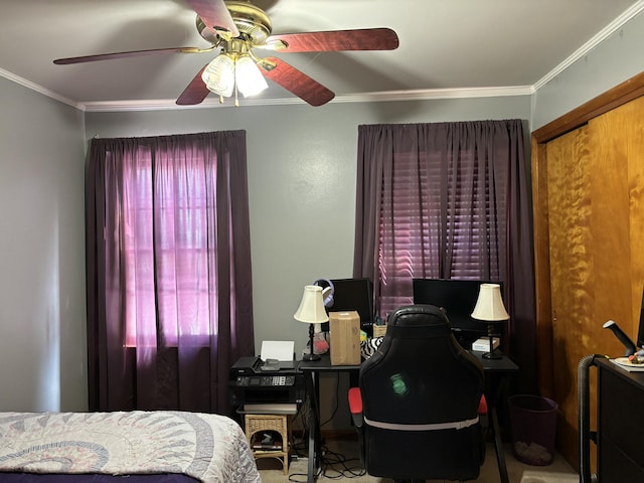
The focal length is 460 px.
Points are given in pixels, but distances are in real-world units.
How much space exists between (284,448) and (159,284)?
148 cm

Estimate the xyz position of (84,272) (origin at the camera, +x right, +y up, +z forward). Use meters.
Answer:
(-1.83, -0.24, 3.52)

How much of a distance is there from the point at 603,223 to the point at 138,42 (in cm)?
263

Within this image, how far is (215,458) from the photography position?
1.82 m

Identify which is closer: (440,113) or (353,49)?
(353,49)

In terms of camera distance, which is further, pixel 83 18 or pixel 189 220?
pixel 189 220

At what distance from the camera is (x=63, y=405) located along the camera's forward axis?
3281 mm

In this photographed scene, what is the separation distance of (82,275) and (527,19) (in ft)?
11.1

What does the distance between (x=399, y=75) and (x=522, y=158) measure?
41.8 inches

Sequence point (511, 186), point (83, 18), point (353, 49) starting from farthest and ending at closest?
point (511, 186) → point (83, 18) → point (353, 49)

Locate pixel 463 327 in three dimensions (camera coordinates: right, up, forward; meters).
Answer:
(0.94, -0.57, 3.05)

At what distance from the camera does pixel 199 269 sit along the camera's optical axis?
341 cm

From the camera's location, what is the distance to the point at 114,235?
345cm

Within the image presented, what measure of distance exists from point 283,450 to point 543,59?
2.94m

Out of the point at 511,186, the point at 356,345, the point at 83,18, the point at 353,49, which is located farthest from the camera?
the point at 511,186

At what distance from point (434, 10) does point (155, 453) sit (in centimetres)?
225

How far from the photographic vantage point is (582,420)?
6.57 ft

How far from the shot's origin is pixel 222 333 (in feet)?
11.0

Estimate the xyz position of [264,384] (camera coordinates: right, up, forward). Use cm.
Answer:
(-38, -94, 299)

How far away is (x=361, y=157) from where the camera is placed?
3.37 meters

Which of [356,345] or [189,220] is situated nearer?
[356,345]

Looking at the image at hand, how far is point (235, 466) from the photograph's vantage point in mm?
1980

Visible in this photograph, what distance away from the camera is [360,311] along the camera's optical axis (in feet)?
10.5
